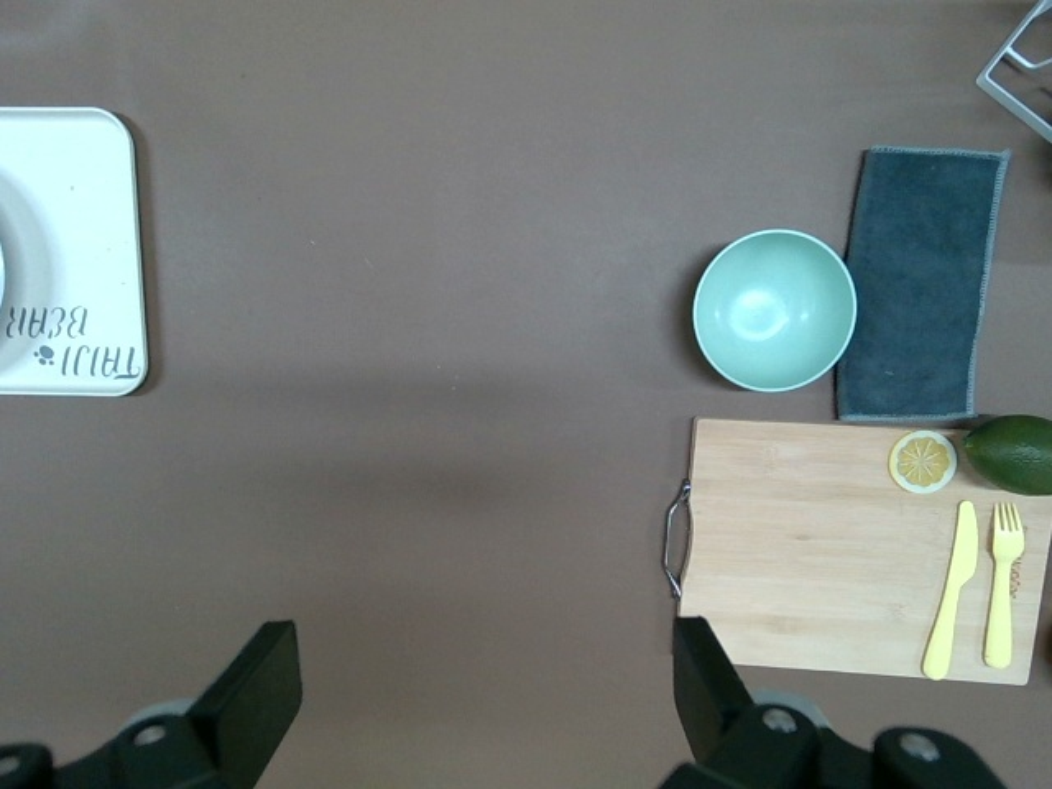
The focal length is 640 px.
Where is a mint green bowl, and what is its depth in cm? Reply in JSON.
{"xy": [776, 304], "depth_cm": 56.2}
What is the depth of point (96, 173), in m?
0.587
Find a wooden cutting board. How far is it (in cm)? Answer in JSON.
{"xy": [816, 567], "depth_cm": 58.9}
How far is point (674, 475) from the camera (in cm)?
59.8
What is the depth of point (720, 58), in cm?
54.7
